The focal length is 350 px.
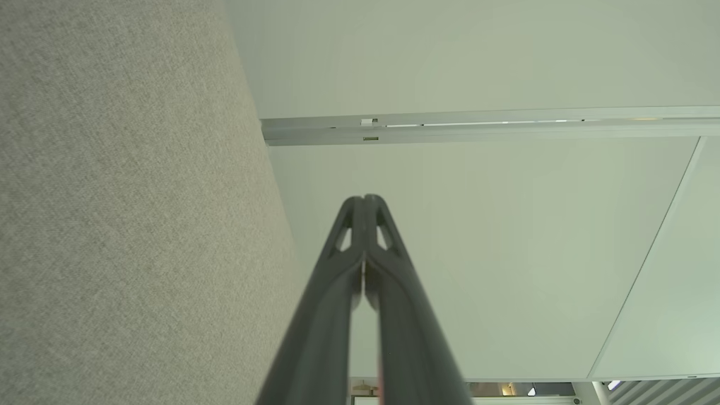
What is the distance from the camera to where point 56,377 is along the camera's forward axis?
0.14m

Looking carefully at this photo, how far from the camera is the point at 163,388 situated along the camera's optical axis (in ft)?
0.71

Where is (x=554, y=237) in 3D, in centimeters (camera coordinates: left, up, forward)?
(-48.4, -8.8, 86.8)

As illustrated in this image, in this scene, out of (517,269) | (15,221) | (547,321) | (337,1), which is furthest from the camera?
(547,321)

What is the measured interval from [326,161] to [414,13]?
1.196 ft

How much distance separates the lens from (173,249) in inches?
8.74

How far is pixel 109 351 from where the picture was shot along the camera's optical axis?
0.566ft

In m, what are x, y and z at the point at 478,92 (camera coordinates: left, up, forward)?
(-0.235, 0.219, 0.678)

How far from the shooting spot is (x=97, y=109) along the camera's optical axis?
160mm

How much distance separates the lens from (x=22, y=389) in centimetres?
13.0

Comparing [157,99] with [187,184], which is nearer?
[157,99]

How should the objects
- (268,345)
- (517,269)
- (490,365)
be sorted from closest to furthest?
(268,345) < (517,269) < (490,365)

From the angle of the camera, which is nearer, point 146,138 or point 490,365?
point 146,138

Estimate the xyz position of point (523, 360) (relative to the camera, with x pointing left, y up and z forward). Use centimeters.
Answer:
(-54.5, -52.7, 117.0)

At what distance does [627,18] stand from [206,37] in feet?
2.24

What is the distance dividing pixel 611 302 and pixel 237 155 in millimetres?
1113

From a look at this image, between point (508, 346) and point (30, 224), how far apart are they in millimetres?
1257

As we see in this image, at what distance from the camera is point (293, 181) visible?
855mm

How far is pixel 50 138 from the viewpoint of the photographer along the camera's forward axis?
138 mm

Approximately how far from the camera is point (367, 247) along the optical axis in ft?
0.28

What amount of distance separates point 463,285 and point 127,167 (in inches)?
37.45

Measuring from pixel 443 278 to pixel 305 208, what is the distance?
0.44 m
